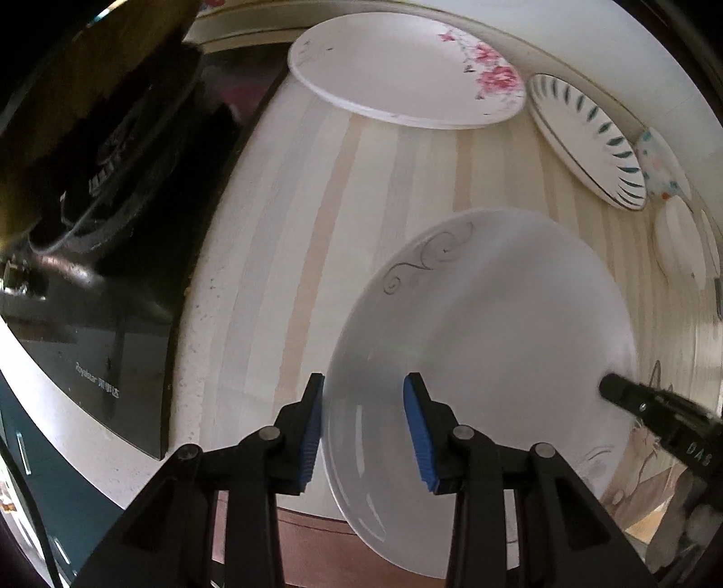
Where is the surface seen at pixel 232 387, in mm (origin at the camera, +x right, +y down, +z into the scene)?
(-66, 39, 121)

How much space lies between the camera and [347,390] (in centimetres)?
10.3

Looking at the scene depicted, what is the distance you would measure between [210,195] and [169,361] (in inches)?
3.82

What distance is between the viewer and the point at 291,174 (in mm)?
139

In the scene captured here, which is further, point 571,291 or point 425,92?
point 425,92

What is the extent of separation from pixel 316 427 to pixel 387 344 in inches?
1.70

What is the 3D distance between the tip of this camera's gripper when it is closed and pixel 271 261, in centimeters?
7.5

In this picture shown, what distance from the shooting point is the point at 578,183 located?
6.43 inches

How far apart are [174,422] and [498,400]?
0.17 meters

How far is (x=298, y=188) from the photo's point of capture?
0.453 ft

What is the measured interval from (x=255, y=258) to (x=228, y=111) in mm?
124

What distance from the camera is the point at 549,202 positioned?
15.5cm

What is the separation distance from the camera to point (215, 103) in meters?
0.14

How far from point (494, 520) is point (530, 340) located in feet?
0.36

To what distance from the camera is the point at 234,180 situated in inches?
5.33

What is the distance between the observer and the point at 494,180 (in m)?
0.15

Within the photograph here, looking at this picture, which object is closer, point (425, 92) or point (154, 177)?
point (154, 177)

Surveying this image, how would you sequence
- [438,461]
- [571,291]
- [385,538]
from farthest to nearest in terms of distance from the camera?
[571,291]
[385,538]
[438,461]

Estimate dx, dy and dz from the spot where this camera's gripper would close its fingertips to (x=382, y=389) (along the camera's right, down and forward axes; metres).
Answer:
(0.007, -0.001, -0.019)

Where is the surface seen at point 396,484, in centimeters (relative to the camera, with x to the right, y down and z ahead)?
(1.4, 8.0, 10.7)

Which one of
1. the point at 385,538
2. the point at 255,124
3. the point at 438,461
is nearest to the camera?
the point at 438,461

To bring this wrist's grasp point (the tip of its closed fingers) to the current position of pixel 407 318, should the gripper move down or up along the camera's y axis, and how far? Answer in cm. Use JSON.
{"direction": "up", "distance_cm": 3.1}

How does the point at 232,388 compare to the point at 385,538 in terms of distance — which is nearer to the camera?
the point at 385,538

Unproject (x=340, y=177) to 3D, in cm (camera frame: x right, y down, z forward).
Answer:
(-1.4, -7.2, 14.1)

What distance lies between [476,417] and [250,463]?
0.11 meters

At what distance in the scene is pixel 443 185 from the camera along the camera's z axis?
14.7 cm

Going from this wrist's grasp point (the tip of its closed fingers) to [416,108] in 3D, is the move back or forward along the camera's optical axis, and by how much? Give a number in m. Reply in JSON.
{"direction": "forward", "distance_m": 0.023}
